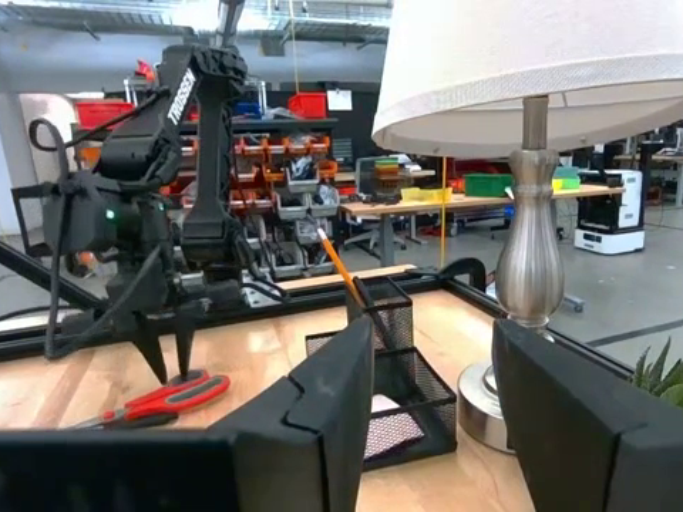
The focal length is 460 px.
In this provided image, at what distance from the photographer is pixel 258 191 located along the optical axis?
2.37 meters

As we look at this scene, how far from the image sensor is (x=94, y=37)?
5.18 metres

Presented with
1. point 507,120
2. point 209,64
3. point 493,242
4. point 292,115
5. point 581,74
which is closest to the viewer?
point 581,74

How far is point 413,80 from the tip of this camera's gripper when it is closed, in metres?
0.24

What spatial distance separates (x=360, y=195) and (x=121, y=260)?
221.9 centimetres

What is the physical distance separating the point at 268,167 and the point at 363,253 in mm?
2037

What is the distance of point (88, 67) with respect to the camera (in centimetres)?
520.8

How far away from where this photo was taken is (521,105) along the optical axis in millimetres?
388

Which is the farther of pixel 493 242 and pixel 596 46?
pixel 493 242

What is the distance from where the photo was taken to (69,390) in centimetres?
55.1

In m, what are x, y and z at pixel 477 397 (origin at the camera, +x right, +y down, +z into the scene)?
(0.122, 0.127, 0.401)

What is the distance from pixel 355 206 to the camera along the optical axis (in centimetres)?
245.5

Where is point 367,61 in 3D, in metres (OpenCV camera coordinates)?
(0.323, -2.280, 5.386)

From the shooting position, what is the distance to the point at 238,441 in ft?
0.12

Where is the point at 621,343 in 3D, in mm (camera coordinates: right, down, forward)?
(1511, 473, 2331)

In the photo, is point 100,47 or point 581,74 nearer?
point 581,74

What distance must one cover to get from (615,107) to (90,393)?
2.034ft

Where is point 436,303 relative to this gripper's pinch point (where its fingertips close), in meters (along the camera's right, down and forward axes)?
(0.133, 0.058, 0.626)

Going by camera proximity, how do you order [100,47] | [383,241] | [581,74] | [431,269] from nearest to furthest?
[581,74] < [431,269] < [383,241] < [100,47]

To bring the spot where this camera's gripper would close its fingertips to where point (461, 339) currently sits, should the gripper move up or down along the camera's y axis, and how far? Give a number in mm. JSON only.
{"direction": "down", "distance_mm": 92}

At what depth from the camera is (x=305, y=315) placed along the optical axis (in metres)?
0.73

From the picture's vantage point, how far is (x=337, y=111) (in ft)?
14.22

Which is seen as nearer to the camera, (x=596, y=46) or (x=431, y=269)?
(x=596, y=46)

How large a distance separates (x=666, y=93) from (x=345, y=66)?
5.42 metres

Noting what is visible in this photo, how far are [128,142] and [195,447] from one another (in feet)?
1.83

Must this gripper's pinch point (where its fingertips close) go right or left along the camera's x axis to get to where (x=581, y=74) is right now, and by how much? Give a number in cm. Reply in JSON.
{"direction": "right", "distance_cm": 10.6}

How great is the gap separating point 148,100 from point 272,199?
177.7cm
